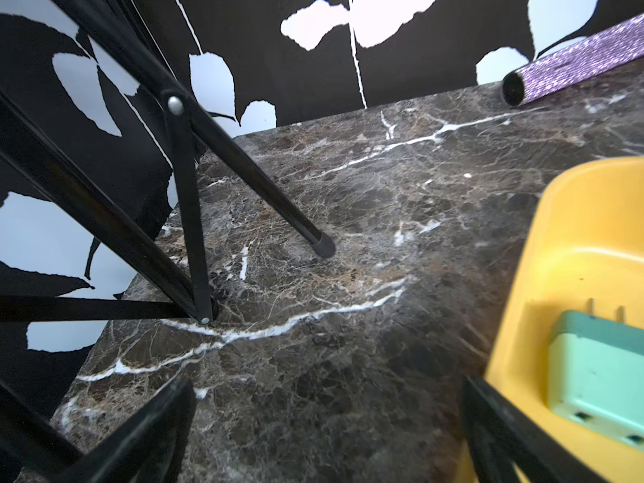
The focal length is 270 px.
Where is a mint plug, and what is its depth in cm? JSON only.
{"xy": [611, 377], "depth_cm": 13.4}
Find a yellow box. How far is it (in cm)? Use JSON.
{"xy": [611, 210], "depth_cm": 17.5}
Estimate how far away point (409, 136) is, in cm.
33.0
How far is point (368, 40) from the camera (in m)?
0.360
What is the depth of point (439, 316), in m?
0.189
